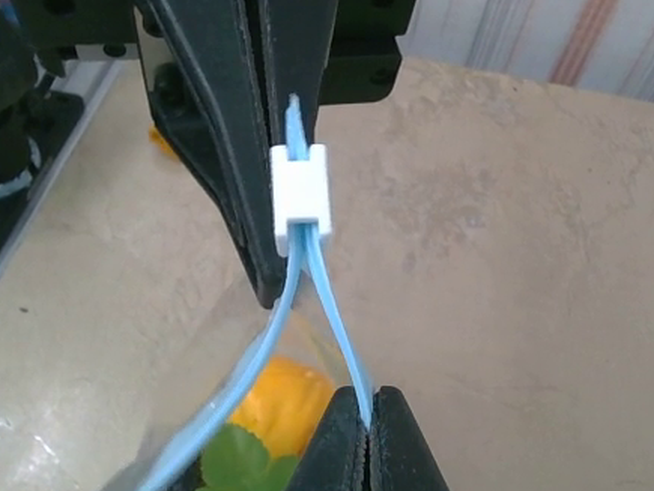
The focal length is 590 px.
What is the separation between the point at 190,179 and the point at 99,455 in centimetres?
23.1

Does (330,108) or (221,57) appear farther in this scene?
(330,108)

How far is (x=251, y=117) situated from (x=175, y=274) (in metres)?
0.36

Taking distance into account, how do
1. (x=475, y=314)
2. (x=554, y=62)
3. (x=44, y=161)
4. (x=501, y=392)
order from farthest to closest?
(x=554, y=62) → (x=44, y=161) → (x=475, y=314) → (x=501, y=392)

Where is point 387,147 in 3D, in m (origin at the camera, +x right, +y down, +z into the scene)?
(0.057, -0.093, 0.556)

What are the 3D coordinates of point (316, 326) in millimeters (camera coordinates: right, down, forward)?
(-7, 59, 439)

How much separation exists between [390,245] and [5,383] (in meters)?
0.29

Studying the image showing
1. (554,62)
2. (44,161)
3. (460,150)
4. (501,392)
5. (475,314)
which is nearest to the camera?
(501,392)

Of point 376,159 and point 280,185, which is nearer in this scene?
point 280,185

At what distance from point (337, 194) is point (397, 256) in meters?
0.08

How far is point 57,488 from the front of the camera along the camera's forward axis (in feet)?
1.20

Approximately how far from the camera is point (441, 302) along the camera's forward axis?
1.515 feet

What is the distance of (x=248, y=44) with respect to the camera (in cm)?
11.3

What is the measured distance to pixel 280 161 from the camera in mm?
96

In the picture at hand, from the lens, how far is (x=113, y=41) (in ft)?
0.49

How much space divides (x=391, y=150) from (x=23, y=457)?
37.4cm

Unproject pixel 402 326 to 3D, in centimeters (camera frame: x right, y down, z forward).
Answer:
(5.7, 6.1, 44.7)

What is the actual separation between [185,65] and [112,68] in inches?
20.73

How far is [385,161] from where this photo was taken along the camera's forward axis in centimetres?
54.5

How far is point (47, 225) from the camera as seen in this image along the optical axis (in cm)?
47.1

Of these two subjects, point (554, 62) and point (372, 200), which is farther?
point (554, 62)

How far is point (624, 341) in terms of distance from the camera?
0.46 meters

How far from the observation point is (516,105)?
2.002ft
